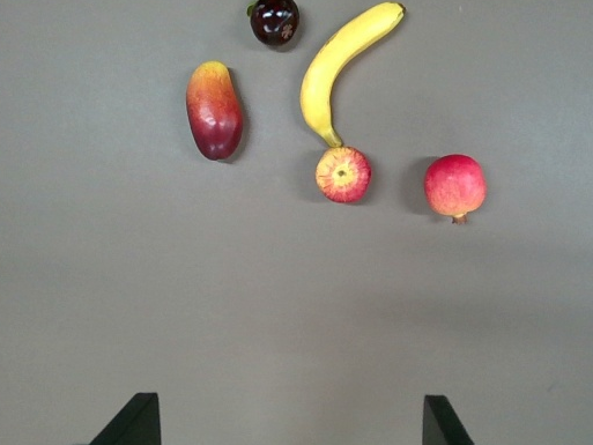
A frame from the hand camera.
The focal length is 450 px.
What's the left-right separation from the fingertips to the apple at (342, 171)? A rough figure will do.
4 cm right, more or less.

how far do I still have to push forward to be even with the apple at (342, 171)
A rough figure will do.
40 cm ahead.

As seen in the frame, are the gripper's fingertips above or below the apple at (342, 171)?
The gripper's fingertips appear below the apple at (342, 171) in the frame.

